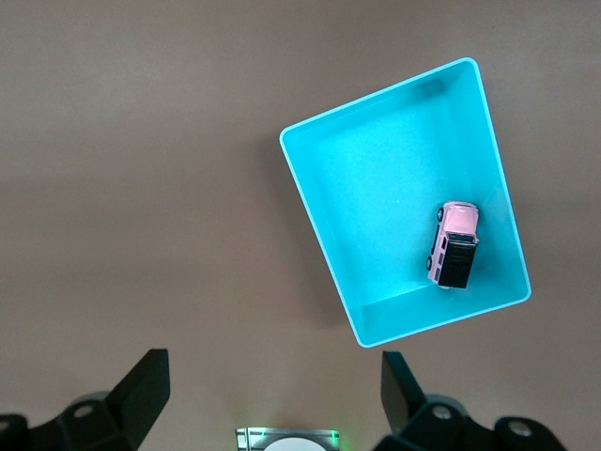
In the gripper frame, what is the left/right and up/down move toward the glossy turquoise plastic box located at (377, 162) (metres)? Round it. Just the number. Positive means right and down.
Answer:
(+0.12, -0.11)
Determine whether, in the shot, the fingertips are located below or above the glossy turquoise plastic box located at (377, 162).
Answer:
below
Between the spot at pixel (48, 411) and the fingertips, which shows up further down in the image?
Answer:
the spot at pixel (48, 411)
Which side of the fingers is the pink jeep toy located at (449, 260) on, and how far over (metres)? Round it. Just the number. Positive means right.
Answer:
+0.22
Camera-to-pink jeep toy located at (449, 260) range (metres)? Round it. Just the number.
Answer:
0.52
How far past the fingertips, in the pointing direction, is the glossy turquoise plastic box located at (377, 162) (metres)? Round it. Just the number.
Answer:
0.39
